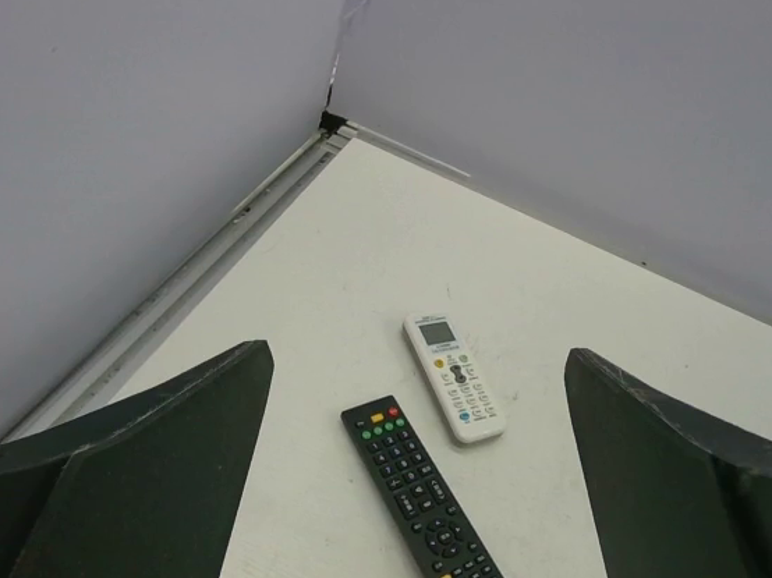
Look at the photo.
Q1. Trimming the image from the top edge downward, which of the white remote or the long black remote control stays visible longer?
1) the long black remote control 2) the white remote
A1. 1

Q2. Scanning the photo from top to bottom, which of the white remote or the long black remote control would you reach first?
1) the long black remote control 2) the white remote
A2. 2

